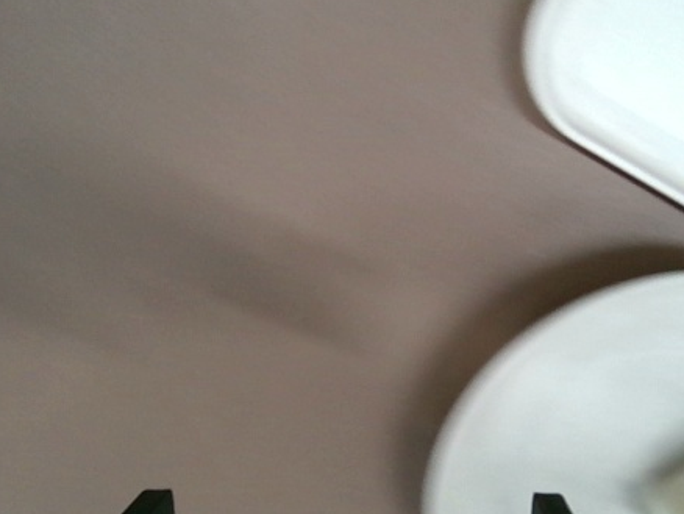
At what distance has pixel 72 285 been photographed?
0.800ft

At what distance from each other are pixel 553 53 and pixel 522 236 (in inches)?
2.61

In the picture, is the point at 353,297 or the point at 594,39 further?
the point at 353,297

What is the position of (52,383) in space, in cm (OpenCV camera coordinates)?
(-11.9, 5.3, 25.5)

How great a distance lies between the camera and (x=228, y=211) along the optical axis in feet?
0.765

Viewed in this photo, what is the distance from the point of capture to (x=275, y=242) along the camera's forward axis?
0.236 metres

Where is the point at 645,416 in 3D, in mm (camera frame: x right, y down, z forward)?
(131, 69, 247)

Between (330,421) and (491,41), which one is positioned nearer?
(491,41)

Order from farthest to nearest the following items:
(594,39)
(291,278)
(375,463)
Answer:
(375,463) > (291,278) > (594,39)

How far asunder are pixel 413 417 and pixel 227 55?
0.159 m

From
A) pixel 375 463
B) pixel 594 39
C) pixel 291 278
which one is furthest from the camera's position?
pixel 375 463

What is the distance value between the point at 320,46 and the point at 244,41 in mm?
26

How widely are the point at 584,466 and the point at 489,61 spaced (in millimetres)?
175

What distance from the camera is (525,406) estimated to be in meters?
0.247

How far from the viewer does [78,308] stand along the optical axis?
24.6 centimetres

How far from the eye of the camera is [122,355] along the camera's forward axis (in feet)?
0.823

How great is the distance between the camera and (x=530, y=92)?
21.7cm

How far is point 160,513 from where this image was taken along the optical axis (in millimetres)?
141

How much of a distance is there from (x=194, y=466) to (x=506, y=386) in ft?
0.457

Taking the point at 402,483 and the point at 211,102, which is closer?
the point at 211,102

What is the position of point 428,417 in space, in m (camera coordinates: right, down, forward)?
(0.037, 0.069, 0.253)

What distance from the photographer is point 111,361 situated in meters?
0.252

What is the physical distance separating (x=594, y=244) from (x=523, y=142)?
49 mm
